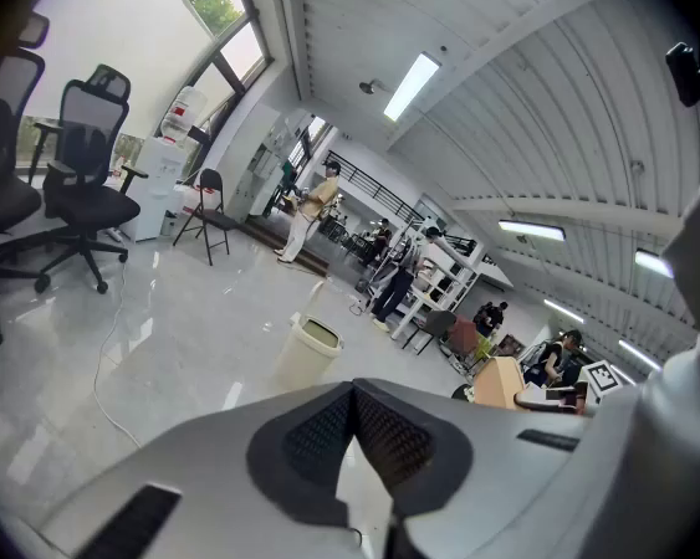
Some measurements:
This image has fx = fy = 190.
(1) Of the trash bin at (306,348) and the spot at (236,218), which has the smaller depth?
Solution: The trash bin at (306,348) is nearer the lens.
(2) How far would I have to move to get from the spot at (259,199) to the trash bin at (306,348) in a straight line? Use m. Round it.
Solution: About 3.1 meters, straight-line.
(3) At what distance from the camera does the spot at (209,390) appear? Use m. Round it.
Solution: Depth: 0.6 meters.
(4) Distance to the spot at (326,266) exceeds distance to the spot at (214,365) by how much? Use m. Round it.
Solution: The gap is 2.8 meters.
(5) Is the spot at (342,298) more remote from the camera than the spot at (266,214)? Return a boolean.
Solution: false
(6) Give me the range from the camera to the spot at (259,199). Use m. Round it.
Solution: That's 3.0 meters.
